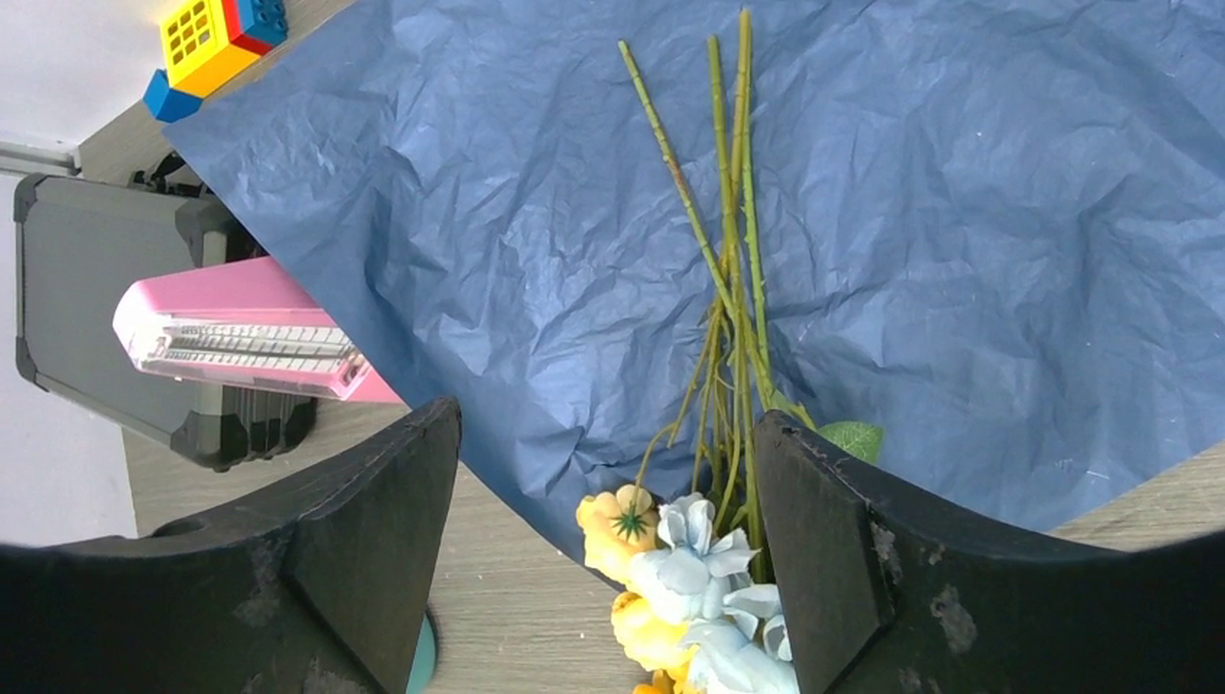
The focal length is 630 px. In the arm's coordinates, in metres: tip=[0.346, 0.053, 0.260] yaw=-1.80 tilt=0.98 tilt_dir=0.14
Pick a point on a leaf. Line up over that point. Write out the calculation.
Leaf: at (857, 437)
Where the gripper would land: (806, 381)
Error right in the image ≈ 0.033 m
Error up in the image ≈ -0.024 m
Image right, in the arm's axes = (cos(yaw), sin(yaw)) = (cos(-1.80), sin(-1.80)) = (-0.227, -0.974)
Image up, in the arm's axes = (-sin(yaw), cos(yaw)) = (0.974, -0.227)
Move = error right × image right + error up × image up = 0.033 × (-0.227, -0.974) + (-0.024) × (0.974, -0.227) = (-0.031, -0.027) m
Target = tip + move = (0.346, 0.053) + (-0.031, -0.027) = (0.315, 0.026) m
Length of the move = √((-0.031)² + (-0.027)²) = 0.041 m
Lined up before moving (within 0.02 m)? 0.041 ≥ 0.02, so no
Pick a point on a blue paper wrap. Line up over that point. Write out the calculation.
Blue paper wrap: at (988, 143)
Where the gripper would land: (806, 381)
Error right in the image ≈ 0.092 m
Error up in the image ≈ 0.125 m
Image right, in the arm's axes = (cos(yaw), sin(yaw)) = (cos(-1.80), sin(-1.80)) = (-0.227, -0.974)
Image up, in the arm's axes = (-sin(yaw), cos(yaw)) = (0.974, -0.227)
Move = error right × image right + error up × image up = 0.092 × (-0.227, -0.974) + 0.125 × (0.974, -0.227) = (0.101, -0.118) m
Target = tip + move = (0.346, 0.053) + (0.101, -0.118) = (0.447, -0.065) m
Length of the move = √(0.101² + (-0.118)²) = 0.155 m
Lined up before moving (within 0.02 m)? 0.155 ≥ 0.02, so no
